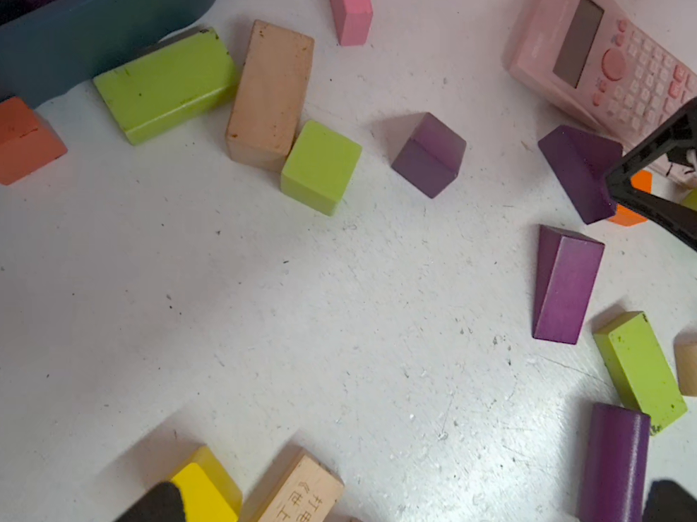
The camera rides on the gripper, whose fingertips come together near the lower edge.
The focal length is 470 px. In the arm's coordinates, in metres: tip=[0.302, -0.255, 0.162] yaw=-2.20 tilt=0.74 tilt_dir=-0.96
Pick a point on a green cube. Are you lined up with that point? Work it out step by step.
Green cube: pixel (319, 169)
Going straight down, the gripper lands at: (328, 422)
Error right in the image ≈ -0.011 m
Error up in the image ≈ 0.109 m
Image right, in the arm's axes = (cos(yaw), sin(yaw)) = (cos(-2.20), sin(-2.20)) = (-0.589, -0.808)
Image up, in the arm's axes = (-sin(yaw), cos(yaw)) = (0.808, -0.589)
Move = error right × image right + error up × image up = -0.011 × (-0.589, -0.808) + 0.109 × (0.808, -0.589) = (0.095, -0.055) m
Target = tip + move = (0.302, -0.255) + (0.095, -0.055) = (0.397, -0.310) m
Length of the move = √(0.095² + (-0.055)²) = 0.110 m
Lined up (within 0.02 m)? 0.110 ≥ 0.02, so no
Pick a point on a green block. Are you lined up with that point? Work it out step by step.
Green block: pixel (178, 81)
Going straight down, the gripper lands at: (328, 422)
Error right in the image ≈ -0.077 m
Error up in the image ≈ 0.148 m
Image right, in the arm's axes = (cos(yaw), sin(yaw)) = (cos(-2.20), sin(-2.20)) = (-0.589, -0.808)
Image up, in the arm's axes = (-sin(yaw), cos(yaw)) = (0.808, -0.589)
Move = error right × image right + error up × image up = -0.077 × (-0.589, -0.808) + 0.148 × (0.808, -0.589) = (0.165, -0.025) m
Target = tip + move = (0.302, -0.255) + (0.165, -0.025) = (0.467, -0.280) m
Length of the move = √(0.165² + (-0.025)²) = 0.167 m
Lined up (within 0.02 m)? 0.167 ≥ 0.02, so no
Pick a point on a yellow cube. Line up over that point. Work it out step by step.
Yellow cube: pixel (210, 495)
Going straight down, the gripper lands at: (328, 422)
Error right in the image ≈ -0.048 m
Error up in the image ≈ -0.020 m
Image right, in the arm's axes = (cos(yaw), sin(yaw)) = (cos(-2.20), sin(-2.20)) = (-0.589, -0.808)
Image up, in the arm's axes = (-sin(yaw), cos(yaw)) = (0.808, -0.589)
Move = error right × image right + error up × image up = -0.048 × (-0.589, -0.808) + (-0.020) × (0.808, -0.589) = (0.012, 0.051) m
Target = tip + move = (0.302, -0.255) + (0.012, 0.051) = (0.314, -0.204) m
Length of the move = √(0.012² + 0.051²) = 0.052 m
Lined up to begin with (within 0.02 m)? 0.052 ≥ 0.02, so no
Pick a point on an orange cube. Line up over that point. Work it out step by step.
Orange cube: pixel (3, 142)
Going straight down, the gripper lands at: (328, 422)
Error right in the image ≈ -0.133 m
Error up in the image ≈ 0.107 m
Image right, in the arm's axes = (cos(yaw), sin(yaw)) = (cos(-2.20), sin(-2.20)) = (-0.589, -0.808)
Image up, in the arm's axes = (-sin(yaw), cos(yaw)) = (0.808, -0.589)
Move = error right × image right + error up × image up = -0.133 × (-0.589, -0.808) + 0.107 × (0.808, -0.589) = (0.165, 0.044) m
Target = tip + move = (0.302, -0.255) + (0.165, 0.044) = (0.467, -0.211) m
Length of the move = √(0.165² + 0.044²) = 0.171 m
Lined up to begin with (within 0.02 m)? 0.171 ≥ 0.02, so no
